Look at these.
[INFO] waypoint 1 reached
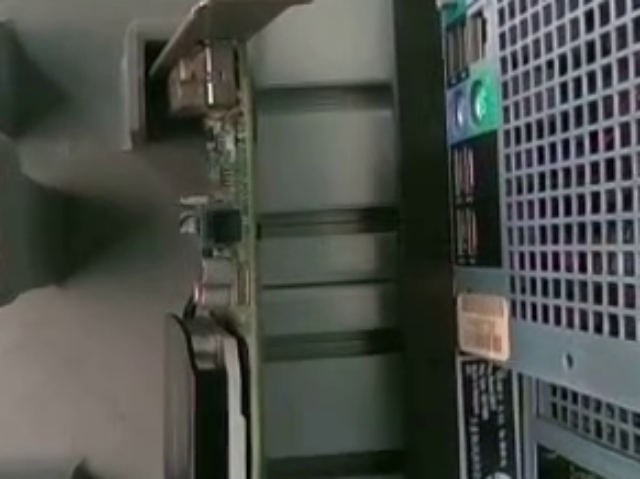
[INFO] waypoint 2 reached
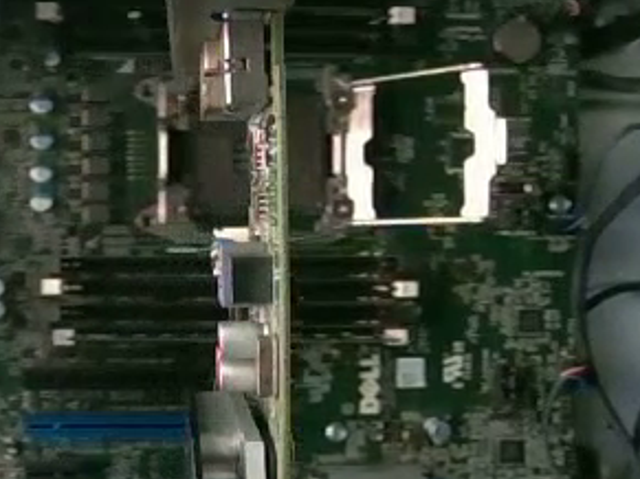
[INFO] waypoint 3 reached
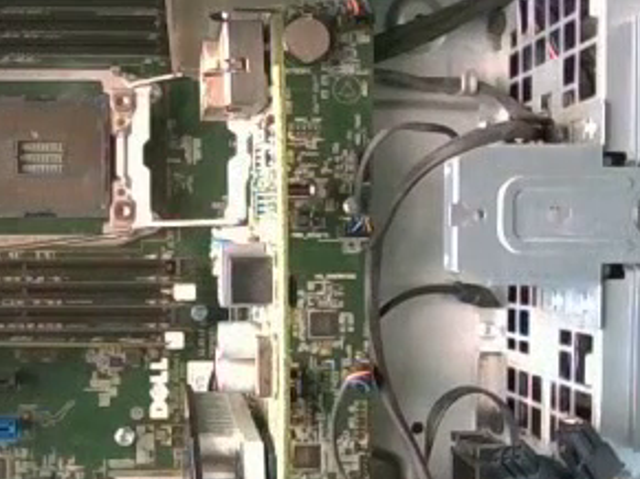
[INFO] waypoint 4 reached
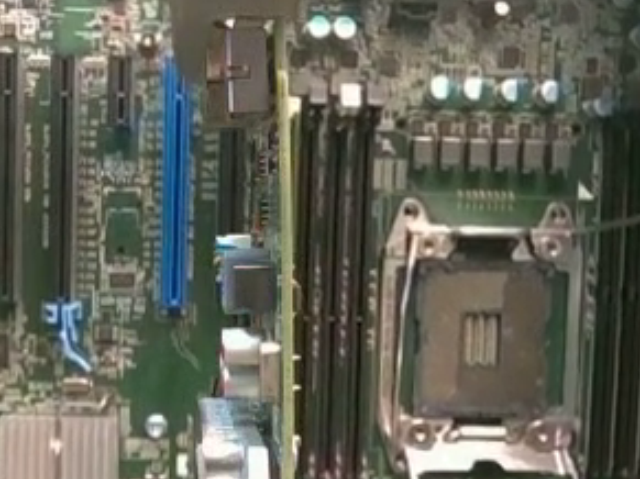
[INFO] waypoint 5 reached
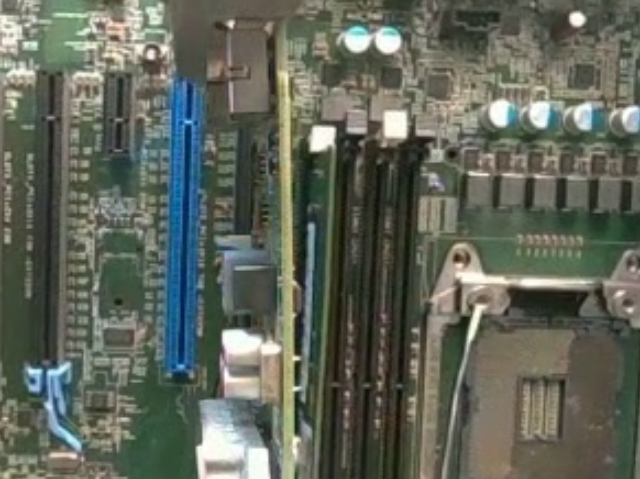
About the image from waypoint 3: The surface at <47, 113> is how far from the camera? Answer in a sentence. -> The depth is 0.360 m.
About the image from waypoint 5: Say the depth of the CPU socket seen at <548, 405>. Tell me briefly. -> Somewhere near 0.287 m.
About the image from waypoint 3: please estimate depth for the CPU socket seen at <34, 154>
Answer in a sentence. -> The depth is 0.359 m.
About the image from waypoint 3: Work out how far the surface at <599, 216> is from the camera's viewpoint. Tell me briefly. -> Close to 0.318 m.
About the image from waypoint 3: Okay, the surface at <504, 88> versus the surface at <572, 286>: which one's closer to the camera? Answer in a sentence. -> The surface at <572, 286> is closest.
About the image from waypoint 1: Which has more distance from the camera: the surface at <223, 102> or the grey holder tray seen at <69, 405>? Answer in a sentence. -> The grey holder tray seen at <69, 405> is more distant.
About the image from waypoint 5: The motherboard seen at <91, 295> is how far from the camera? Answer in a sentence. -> It's roughly 0.263 m from the lens.
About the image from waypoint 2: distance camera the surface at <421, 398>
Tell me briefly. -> Maybe 0.389 m.
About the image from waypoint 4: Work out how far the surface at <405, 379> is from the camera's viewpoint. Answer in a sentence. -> It's roughly 0.331 m from the lens.
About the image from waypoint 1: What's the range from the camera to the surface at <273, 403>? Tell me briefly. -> About 0.280 m from the camera.
